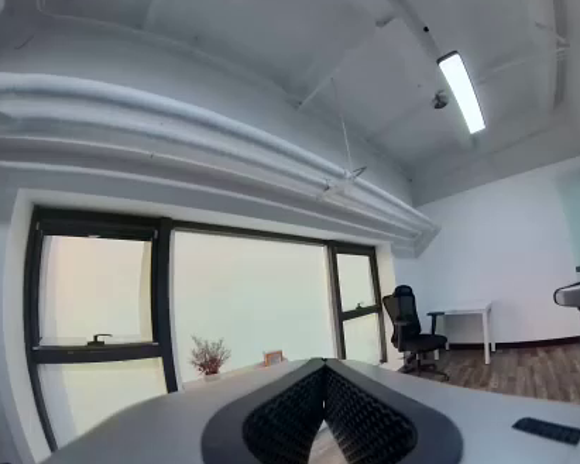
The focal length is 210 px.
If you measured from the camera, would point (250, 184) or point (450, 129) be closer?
Point (250, 184)
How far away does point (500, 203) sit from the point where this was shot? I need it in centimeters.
About 234 centimeters
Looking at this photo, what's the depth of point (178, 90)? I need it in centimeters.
About 145 centimeters
